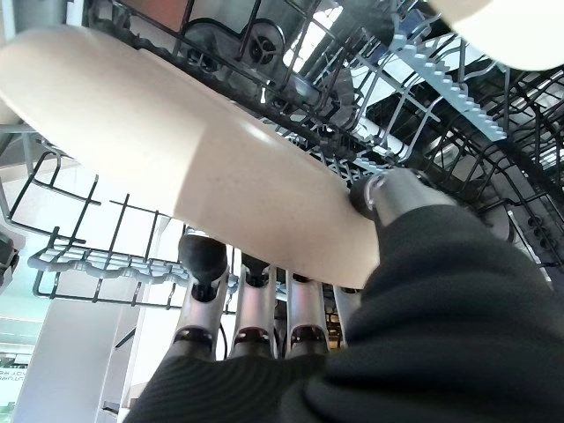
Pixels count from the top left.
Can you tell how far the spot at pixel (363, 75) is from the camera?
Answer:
Close to 26 cm.
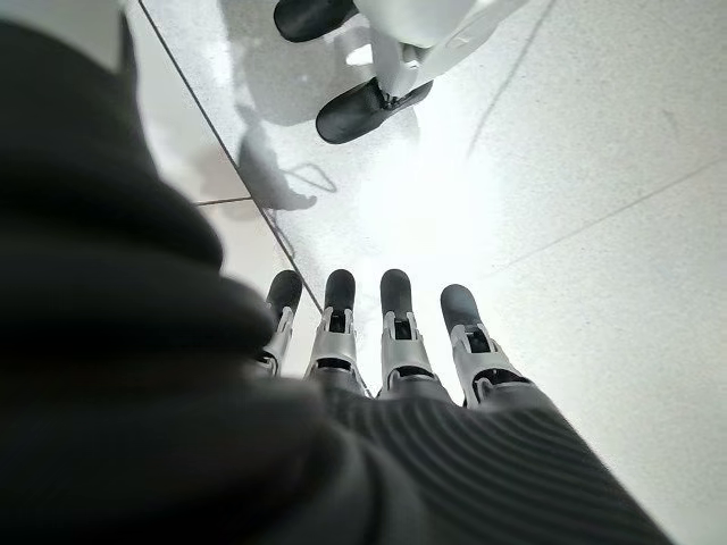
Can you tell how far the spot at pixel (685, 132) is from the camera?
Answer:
Close to 49 cm.
